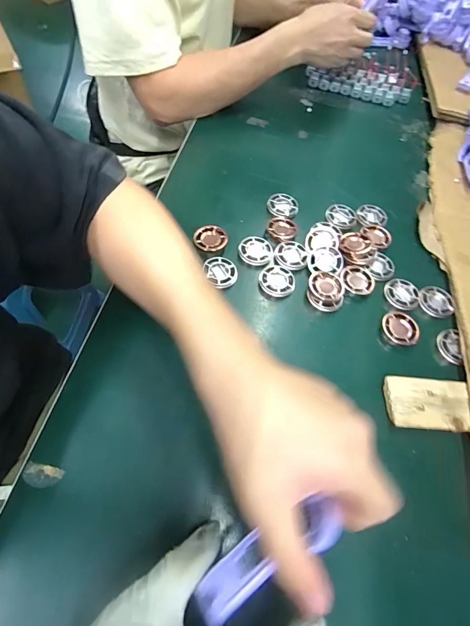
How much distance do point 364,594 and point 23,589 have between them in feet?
0.854

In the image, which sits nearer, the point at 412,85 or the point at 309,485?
the point at 309,485

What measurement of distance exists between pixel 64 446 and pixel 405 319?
1.177 feet

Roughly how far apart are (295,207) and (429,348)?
0.234 m

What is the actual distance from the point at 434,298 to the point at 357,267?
9.4 centimetres

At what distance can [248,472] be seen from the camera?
0.617 ft

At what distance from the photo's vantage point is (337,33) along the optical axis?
0.514 m

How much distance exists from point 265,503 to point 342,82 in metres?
0.709

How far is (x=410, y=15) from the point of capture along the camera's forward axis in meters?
0.739

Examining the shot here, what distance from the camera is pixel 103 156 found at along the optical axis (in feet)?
0.971

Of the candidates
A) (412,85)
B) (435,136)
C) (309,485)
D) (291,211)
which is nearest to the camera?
(309,485)

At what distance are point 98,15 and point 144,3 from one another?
0.060 m

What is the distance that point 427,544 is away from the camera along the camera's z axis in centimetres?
28.2

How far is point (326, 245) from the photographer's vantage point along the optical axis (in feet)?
1.322

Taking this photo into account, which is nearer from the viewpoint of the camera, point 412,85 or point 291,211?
point 291,211

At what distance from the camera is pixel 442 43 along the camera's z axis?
71.7 centimetres

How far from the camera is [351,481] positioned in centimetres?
18.4

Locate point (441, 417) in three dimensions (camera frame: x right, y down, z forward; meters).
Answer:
(0.192, 0.097, 0.317)

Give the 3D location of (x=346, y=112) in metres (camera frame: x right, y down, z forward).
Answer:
(0.197, -0.355, 0.601)

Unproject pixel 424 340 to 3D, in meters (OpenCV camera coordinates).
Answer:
(0.213, 0.031, 0.381)

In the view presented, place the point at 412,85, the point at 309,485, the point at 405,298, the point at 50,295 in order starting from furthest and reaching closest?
the point at 50,295, the point at 412,85, the point at 405,298, the point at 309,485

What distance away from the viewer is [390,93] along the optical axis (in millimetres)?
626

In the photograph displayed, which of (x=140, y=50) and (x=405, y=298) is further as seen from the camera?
(x=140, y=50)
